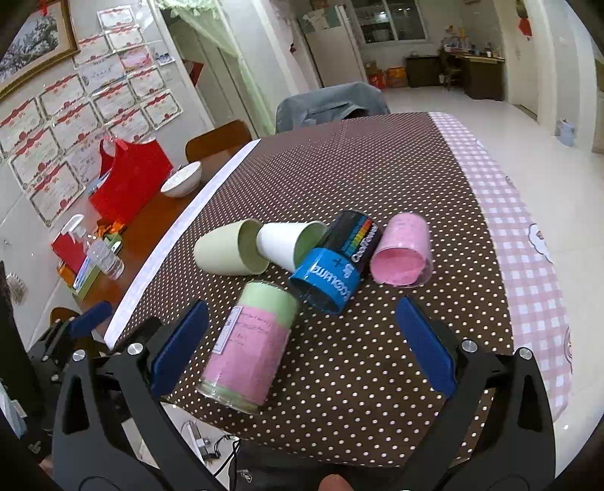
Going left to right through the image, is the pale green cup @ column 227, row 251 the first of the pink cup @ column 401, row 261 and the pale green cup @ column 227, row 251 you would count?
[A] yes
[B] no
Answer:
[A]
If sunlight bounced off a mirror at the white cup @ column 286, row 243 and landed on the pink cup @ column 401, row 261, which way in the frame would the reflected light travel, left or right?
[A] right
[B] left
Answer:
[A]
